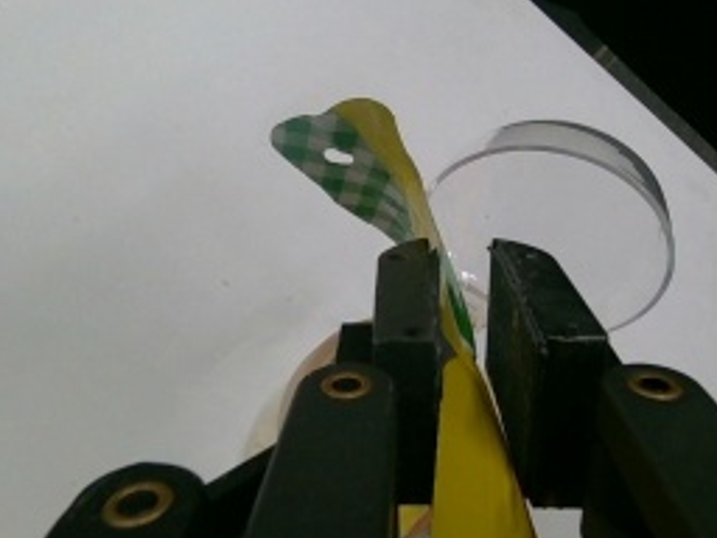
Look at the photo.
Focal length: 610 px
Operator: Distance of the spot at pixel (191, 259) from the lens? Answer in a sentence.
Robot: It's 0.305 m away.
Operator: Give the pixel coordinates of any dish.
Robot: (569, 214)
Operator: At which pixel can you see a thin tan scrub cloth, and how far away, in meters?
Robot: I can't find the thin tan scrub cloth in this picture.
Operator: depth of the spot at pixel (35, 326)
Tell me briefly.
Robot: 0.273 m or so.
